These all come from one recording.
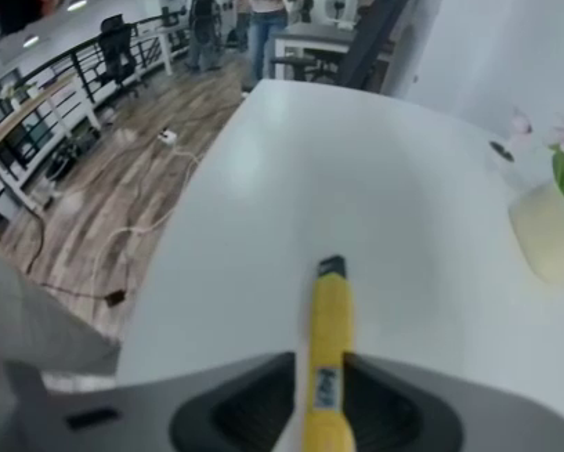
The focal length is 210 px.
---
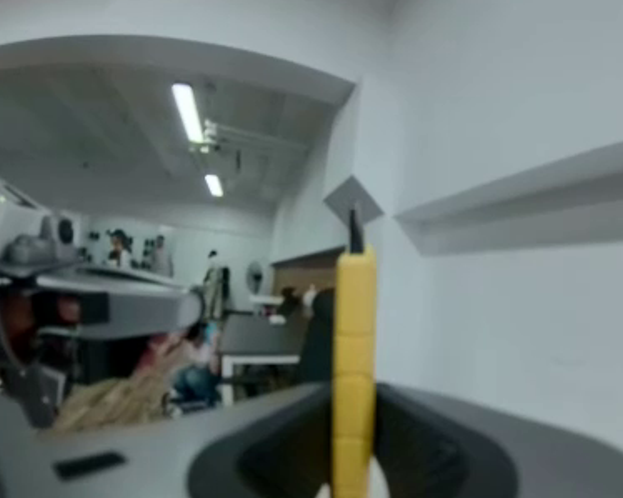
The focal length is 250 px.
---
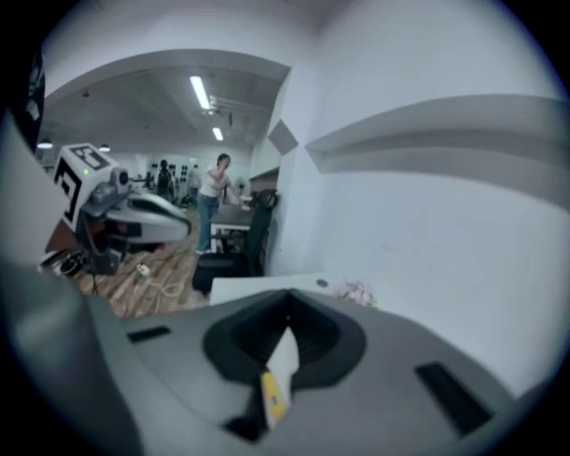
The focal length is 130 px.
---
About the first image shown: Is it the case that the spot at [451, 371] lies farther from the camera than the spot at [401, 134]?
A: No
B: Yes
A
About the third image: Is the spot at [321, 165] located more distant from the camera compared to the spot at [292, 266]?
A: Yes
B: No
B
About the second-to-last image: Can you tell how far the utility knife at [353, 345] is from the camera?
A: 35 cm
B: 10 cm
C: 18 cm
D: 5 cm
B
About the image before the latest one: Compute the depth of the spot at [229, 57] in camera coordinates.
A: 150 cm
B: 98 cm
B
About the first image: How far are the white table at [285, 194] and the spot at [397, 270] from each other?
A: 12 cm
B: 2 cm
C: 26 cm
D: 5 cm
A
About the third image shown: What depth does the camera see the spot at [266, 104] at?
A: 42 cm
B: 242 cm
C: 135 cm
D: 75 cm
B
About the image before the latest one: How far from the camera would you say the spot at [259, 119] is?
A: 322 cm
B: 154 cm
A
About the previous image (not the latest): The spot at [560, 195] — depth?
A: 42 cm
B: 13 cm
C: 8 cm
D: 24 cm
A
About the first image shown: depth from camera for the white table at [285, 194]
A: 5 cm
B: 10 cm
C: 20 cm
C
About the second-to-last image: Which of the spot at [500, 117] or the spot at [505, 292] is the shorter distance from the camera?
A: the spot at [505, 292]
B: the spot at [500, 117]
B
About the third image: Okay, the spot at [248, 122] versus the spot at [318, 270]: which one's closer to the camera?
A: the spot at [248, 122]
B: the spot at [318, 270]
B
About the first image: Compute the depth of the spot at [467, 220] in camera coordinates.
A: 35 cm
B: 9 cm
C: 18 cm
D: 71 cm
C
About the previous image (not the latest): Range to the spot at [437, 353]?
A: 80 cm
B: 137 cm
A
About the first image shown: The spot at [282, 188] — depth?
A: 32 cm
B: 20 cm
B
